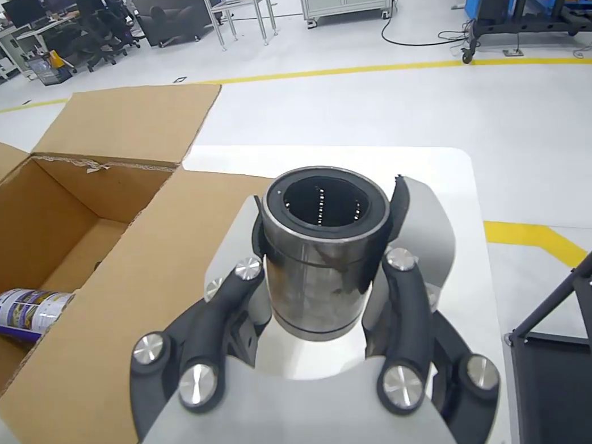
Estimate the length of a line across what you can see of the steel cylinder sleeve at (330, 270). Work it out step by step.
Physical size ≈ 7.6 cm
Edge pixels: (321, 167), (336, 337)
Apparent size = √((336 − 321)² + (337 − 167)²) = 171 px
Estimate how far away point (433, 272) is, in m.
0.08
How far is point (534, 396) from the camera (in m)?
0.60
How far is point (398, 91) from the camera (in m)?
1.83
